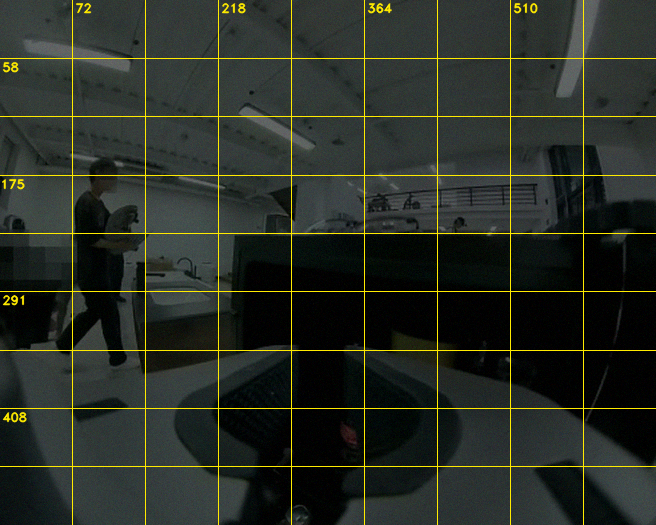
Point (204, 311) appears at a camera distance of 0.80 metres.
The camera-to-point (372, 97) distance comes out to 1.91 metres.
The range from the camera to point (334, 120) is 2.41 metres.
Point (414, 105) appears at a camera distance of 1.95 metres.
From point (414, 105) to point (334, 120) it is 1.09 metres.
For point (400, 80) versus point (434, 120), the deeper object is point (434, 120).
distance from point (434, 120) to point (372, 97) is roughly 0.93 metres
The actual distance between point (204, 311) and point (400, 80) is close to 2.63 metres.
